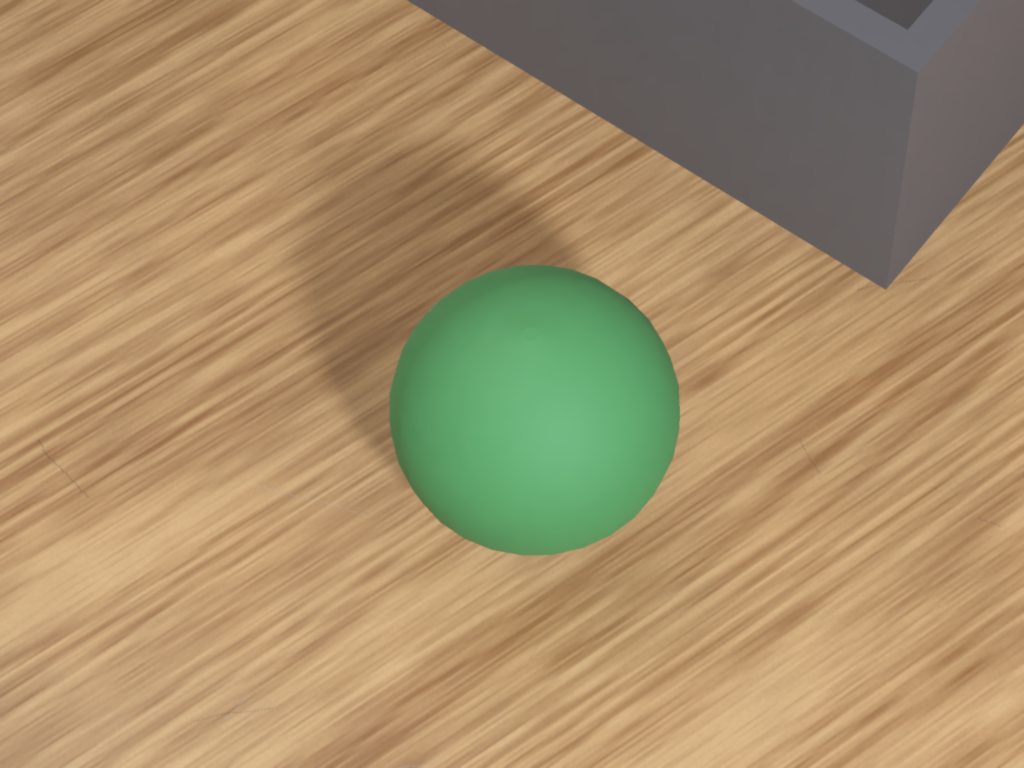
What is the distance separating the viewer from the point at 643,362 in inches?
21.25

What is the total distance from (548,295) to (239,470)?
0.279ft

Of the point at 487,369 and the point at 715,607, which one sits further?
the point at 715,607

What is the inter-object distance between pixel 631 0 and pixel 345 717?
0.16 meters

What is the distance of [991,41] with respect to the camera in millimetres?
566

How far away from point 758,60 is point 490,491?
10.6 centimetres

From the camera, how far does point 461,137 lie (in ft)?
2.05

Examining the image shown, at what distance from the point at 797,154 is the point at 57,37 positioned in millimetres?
174

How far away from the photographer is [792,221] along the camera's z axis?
0.61 meters

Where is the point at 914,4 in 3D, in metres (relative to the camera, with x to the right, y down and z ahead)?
(0.090, -0.085, 0.636)

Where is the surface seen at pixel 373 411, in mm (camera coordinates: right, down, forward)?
(-29, 6, 591)

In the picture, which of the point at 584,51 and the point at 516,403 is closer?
the point at 516,403

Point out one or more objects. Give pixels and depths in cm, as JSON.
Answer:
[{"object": "ball", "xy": [534, 410], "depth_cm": 52.9}]

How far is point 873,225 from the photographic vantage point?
1.924 ft

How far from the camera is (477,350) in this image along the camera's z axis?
1.750 ft

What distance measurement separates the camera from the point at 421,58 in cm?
63.7

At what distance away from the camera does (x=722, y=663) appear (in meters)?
0.56
